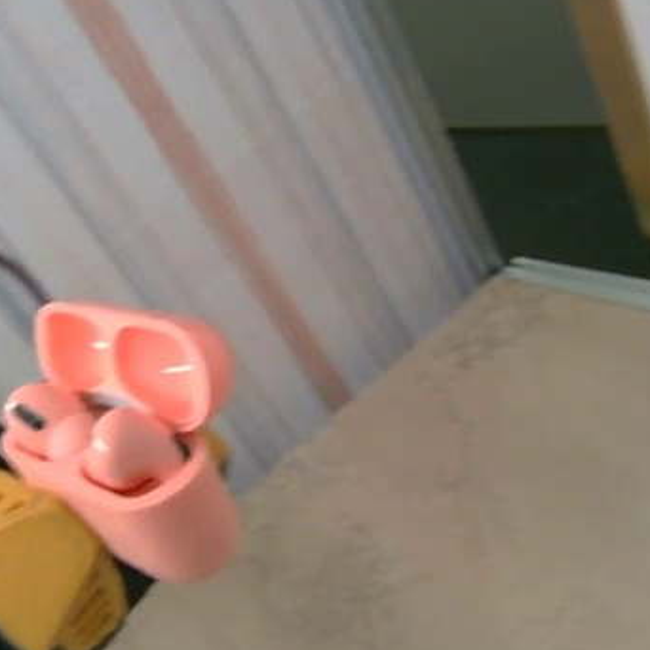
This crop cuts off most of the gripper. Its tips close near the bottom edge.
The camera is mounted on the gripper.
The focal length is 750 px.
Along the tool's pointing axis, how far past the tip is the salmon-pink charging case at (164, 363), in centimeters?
5.7 centimeters.
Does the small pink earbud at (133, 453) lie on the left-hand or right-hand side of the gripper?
Left.
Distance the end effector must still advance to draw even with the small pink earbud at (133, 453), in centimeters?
4.4 centimeters.
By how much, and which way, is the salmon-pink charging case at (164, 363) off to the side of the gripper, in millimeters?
Left: 27 millimeters.
